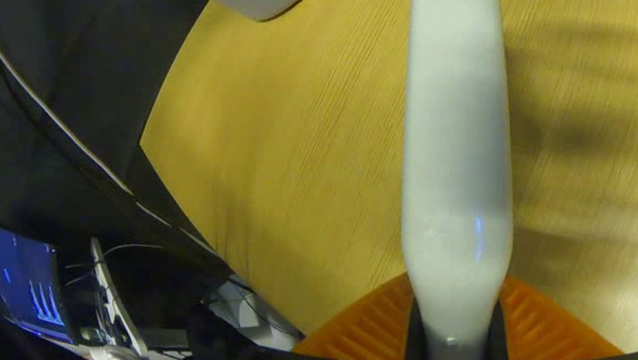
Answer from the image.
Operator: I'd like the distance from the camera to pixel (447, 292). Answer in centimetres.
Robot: 9.3 cm
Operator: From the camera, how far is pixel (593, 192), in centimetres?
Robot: 11.4 cm
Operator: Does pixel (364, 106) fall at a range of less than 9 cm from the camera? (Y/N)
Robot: N
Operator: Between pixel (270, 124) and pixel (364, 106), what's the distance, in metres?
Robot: 0.082 m
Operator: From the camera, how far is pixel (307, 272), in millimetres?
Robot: 218 mm
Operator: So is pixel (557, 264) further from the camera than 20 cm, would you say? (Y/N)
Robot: N
